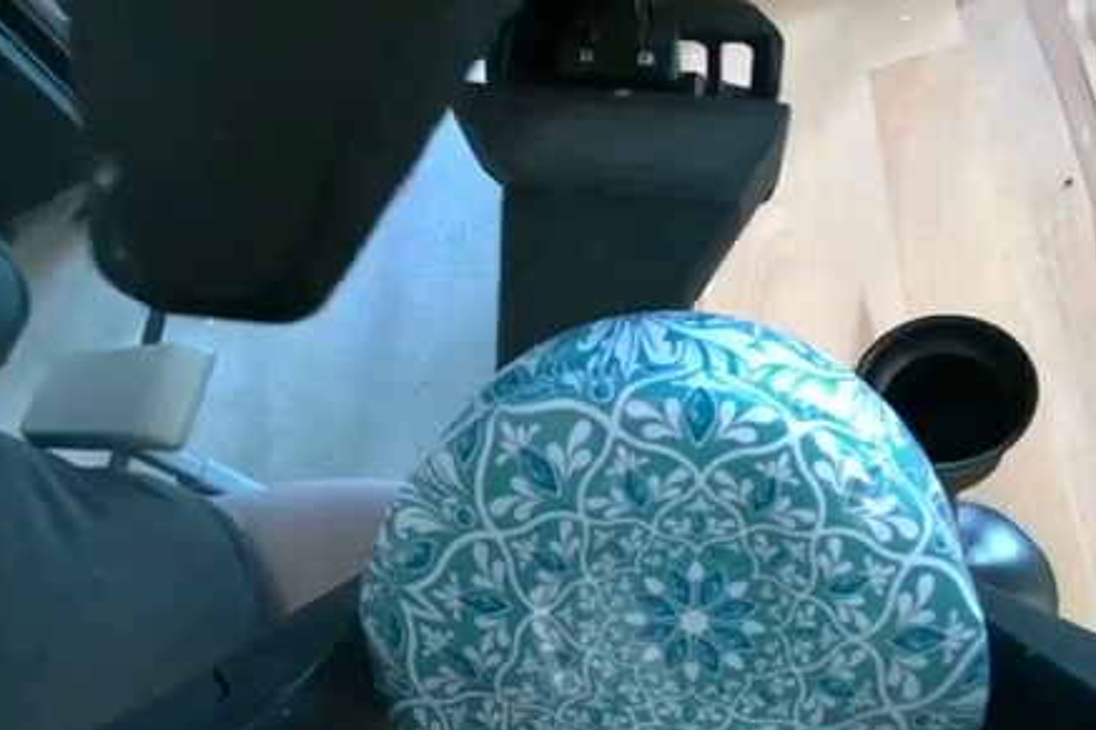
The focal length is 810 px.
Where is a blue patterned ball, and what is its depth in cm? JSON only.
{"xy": [670, 615], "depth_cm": 7.7}
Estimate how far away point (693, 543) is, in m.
0.07
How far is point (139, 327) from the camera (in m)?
2.07
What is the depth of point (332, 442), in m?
1.60
